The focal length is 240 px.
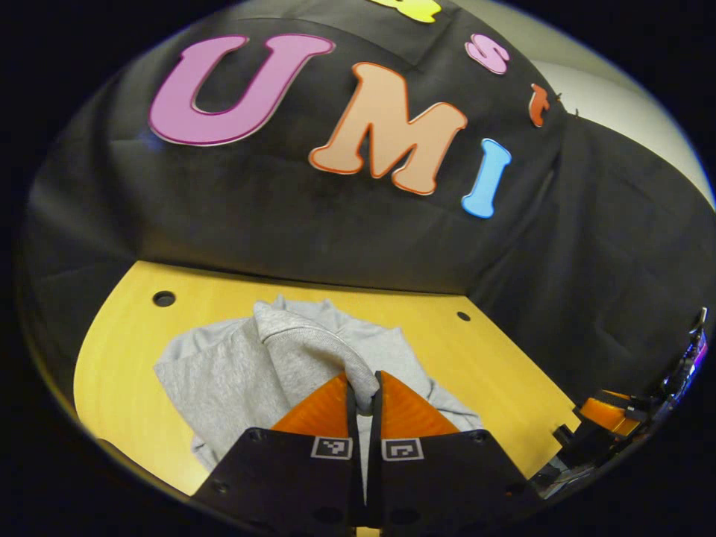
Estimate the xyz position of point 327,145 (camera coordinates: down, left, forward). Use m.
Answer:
(-0.259, 0.059, 0.389)

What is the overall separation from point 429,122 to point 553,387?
33.72 inches

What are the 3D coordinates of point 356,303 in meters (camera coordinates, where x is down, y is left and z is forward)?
(0.096, 0.003, 0.578)

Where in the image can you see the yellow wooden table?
[115,358]

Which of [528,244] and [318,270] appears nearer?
[318,270]

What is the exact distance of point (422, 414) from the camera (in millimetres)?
85

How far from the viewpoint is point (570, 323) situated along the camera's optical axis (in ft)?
1.768

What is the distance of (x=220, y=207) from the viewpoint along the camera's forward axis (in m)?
0.399

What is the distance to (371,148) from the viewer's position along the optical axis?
0.417 meters

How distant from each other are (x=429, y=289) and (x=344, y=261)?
0.994ft

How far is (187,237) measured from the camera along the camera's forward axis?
1.337 feet

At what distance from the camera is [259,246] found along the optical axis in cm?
47.5

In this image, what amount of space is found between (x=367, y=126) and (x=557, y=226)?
0.710 meters

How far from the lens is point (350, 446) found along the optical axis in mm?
59

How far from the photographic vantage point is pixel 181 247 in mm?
416

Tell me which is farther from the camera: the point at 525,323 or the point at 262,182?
the point at 525,323

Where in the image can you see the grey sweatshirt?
[220,380]

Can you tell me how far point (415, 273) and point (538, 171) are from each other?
569 millimetres
